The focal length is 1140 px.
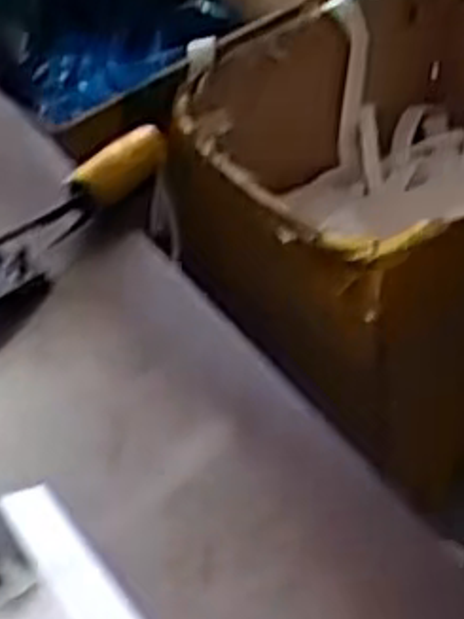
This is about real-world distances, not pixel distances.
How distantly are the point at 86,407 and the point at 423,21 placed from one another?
1.08 metres

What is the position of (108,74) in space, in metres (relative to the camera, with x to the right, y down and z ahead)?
(-0.185, -0.357, 1.821)

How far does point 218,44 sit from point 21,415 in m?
0.86

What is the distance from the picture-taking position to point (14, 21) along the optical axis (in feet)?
5.81

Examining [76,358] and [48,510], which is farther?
[76,358]

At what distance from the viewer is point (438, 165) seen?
1819 mm

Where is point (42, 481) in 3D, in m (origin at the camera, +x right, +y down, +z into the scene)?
(-0.121, 0.111, 0.744)

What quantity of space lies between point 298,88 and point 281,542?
1015mm

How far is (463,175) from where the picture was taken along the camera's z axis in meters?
1.84

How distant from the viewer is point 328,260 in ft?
4.40

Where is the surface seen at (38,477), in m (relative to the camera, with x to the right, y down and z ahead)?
(-0.128, 0.113, 0.770)

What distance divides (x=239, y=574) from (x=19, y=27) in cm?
125.5

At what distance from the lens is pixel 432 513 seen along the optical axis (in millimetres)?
1625

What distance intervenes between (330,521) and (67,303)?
27.4 cm

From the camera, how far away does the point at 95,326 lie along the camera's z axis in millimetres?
859

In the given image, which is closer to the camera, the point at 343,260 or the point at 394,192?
the point at 343,260

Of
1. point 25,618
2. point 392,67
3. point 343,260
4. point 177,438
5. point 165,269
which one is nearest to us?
point 25,618

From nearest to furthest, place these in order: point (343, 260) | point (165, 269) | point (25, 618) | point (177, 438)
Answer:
point (25, 618)
point (177, 438)
point (165, 269)
point (343, 260)

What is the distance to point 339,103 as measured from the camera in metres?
1.70

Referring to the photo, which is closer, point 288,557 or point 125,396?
point 288,557

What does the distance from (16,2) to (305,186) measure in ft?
1.66

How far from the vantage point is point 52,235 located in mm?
916

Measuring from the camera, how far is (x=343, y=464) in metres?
0.78
